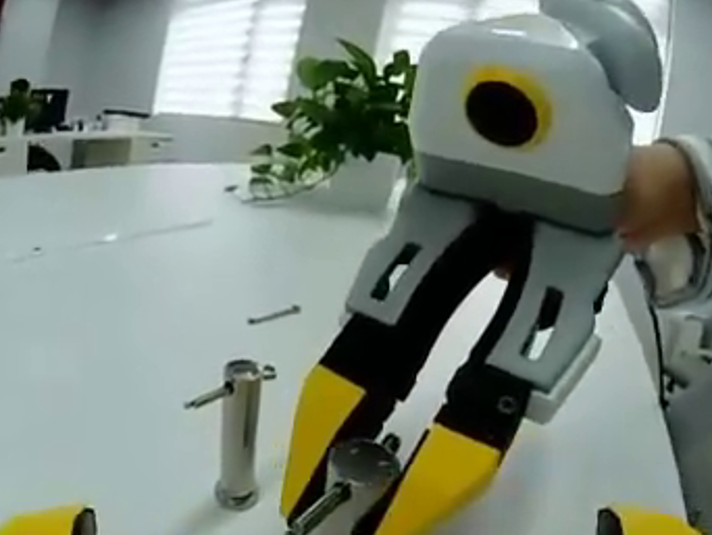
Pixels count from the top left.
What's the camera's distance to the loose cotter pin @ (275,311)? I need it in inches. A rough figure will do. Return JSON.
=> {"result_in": 14}
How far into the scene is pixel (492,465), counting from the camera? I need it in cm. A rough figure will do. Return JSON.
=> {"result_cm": 11}
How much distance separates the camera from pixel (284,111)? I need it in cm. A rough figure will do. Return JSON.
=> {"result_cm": 87}
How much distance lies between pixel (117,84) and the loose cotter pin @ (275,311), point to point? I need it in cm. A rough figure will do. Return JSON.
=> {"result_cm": 495}
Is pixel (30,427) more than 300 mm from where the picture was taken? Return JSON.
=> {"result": false}
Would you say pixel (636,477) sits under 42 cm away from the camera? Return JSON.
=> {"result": true}
